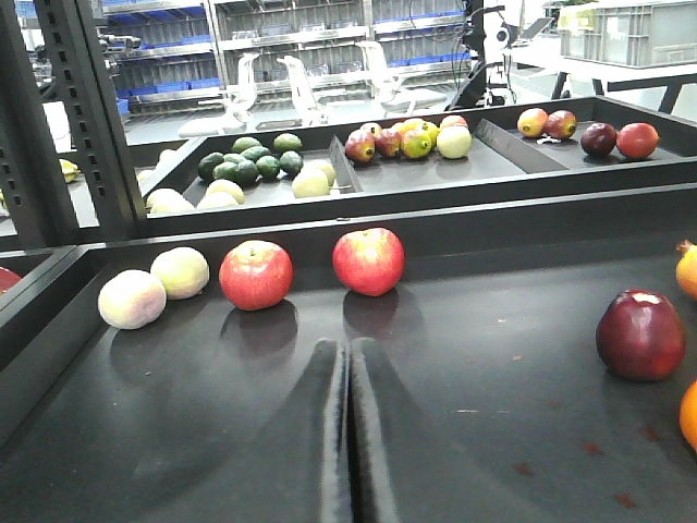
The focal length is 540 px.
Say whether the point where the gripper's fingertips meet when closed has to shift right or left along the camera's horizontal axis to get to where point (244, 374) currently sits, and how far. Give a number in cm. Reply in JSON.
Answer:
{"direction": "left", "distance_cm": 11.4}

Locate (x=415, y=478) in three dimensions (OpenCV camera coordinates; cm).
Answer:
(0.9, 2.9, 6.7)

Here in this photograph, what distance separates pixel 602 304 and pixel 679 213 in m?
0.279

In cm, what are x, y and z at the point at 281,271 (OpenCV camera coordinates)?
(-8.6, 3.4, 72.1)

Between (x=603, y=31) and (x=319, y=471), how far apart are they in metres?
2.523

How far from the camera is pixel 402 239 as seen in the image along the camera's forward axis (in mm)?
835

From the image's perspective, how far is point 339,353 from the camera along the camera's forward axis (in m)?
0.117

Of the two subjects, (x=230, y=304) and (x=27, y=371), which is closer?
(x=27, y=371)

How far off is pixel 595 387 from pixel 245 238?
52.0 cm

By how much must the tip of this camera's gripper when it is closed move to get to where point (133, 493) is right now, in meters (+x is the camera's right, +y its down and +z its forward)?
(-0.180, 0.179, 0.341)

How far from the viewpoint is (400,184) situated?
1206 millimetres

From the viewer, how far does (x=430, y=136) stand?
1.391 metres

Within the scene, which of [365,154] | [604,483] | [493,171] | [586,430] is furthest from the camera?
[365,154]

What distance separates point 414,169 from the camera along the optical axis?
1310 mm

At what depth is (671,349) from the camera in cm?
49.2

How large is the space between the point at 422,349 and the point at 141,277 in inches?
14.97

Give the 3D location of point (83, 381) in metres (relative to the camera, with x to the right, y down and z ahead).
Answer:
(-0.302, 0.156, 0.627)

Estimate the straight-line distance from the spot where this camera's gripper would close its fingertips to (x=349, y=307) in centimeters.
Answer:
60.6

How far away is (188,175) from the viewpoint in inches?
53.57

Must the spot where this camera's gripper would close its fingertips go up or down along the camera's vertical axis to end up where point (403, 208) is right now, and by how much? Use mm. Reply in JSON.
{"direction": "up", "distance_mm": 95}

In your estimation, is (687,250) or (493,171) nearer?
(687,250)

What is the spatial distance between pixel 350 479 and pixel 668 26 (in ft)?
7.496

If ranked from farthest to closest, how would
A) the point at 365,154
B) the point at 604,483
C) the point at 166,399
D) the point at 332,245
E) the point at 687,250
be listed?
the point at 365,154 > the point at 332,245 > the point at 687,250 > the point at 166,399 > the point at 604,483

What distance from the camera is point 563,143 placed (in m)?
1.387

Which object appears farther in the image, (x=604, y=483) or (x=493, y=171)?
(x=493, y=171)

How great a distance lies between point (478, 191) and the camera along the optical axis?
0.922 metres

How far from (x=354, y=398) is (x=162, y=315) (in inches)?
28.02
